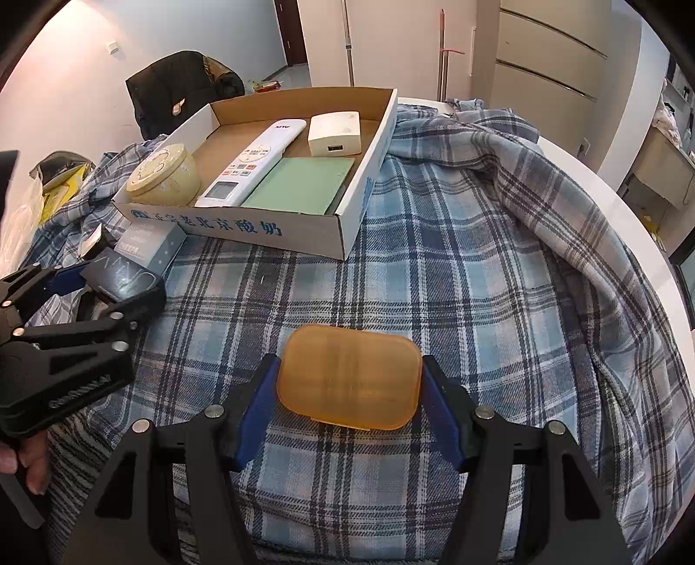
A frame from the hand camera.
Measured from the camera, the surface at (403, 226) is 165 mm away.
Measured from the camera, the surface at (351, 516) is 89 mm away.
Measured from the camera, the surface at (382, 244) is 163 mm away.
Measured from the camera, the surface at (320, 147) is 203 mm away.
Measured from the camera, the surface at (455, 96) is 1137 mm away.
